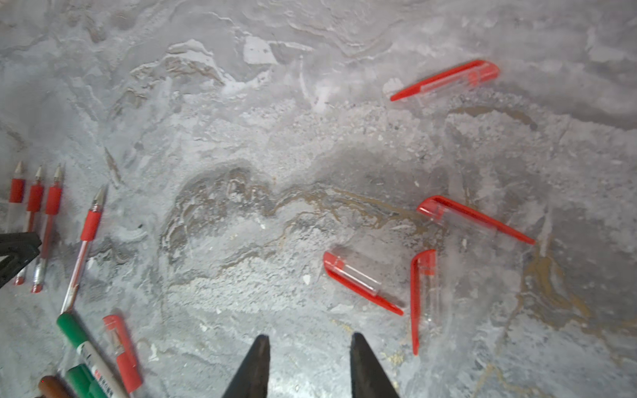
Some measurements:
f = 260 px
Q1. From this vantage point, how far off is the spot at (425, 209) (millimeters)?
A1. 143 millimeters

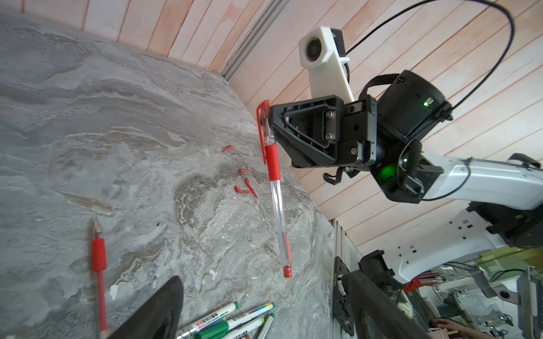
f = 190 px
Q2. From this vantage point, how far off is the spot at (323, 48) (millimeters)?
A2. 196 millimeters

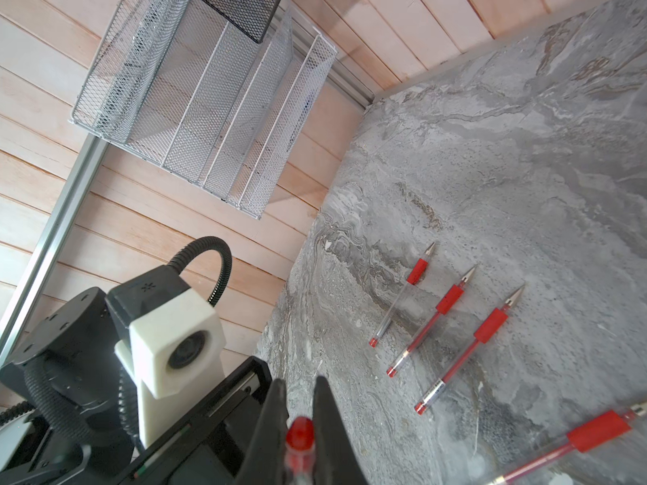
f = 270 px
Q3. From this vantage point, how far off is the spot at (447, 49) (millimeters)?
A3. 461 millimeters

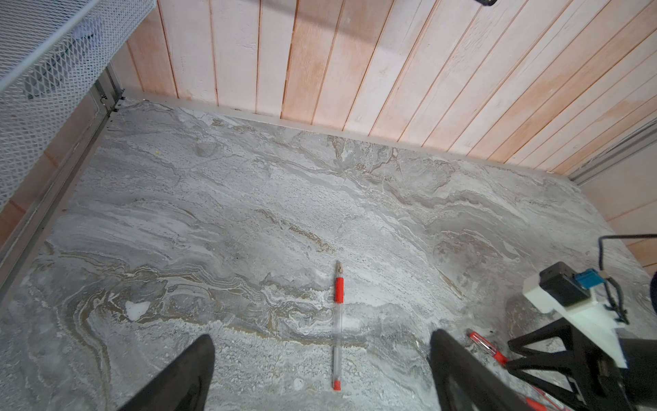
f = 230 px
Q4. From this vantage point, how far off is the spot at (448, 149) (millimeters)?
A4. 576 millimeters

